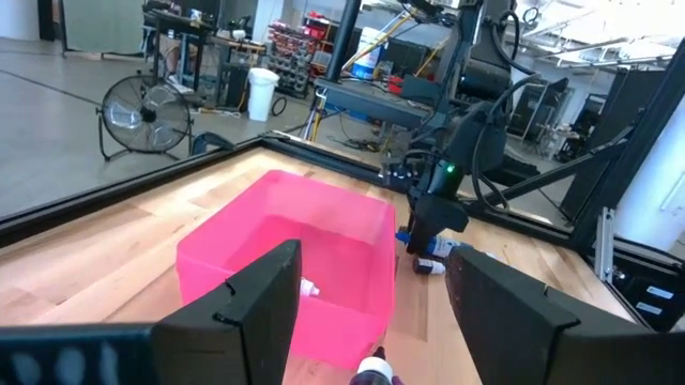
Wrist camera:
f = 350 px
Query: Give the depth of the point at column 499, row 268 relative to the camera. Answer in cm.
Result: Its depth is about 8.5cm.
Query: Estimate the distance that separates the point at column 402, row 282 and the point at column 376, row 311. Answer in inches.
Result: ~4.8in
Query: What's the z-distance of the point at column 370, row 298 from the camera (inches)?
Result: It's roughly 13.9in from the lens.
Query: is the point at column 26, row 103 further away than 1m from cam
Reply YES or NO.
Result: YES
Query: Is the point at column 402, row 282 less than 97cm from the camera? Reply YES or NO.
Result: YES
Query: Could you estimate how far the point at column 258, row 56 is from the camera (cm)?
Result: Roughly 338.3cm from the viewpoint.
